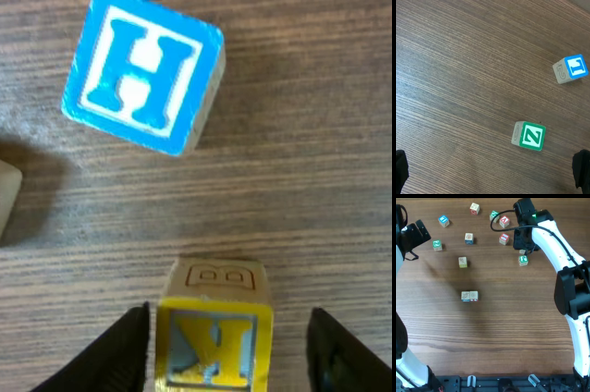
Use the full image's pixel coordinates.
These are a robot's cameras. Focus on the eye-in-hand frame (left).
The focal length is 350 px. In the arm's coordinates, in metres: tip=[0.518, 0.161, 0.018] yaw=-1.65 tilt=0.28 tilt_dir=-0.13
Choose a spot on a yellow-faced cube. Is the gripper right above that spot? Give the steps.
Yellow-faced cube: at (209, 325)
Spot straight below the gripper: (227, 324)
Gap right in the picture ≈ -0.004 m
Gap up in the picture ≈ 0.004 m
Picture right, in the arm's axes = (cos(yaw), sin(yaw)) = (cos(-1.65), sin(-1.65)) = (-0.079, -0.997)
Picture up, in the arm's axes = (-sin(yaw), cos(yaw)) = (0.997, -0.079)
Move = gap right × picture right + gap up × picture up = -0.004 × (-0.079, -0.997) + 0.004 × (0.997, -0.079) = (0.004, 0.004) m
Goal = tip + move = (0.518, 0.161) + (0.004, 0.004) = (0.522, 0.165) m
Distance to move = √(0.004² + 0.004²) = 0.006 m
Lined up (within 0.02 m)? 0.006 < 0.02, so yes
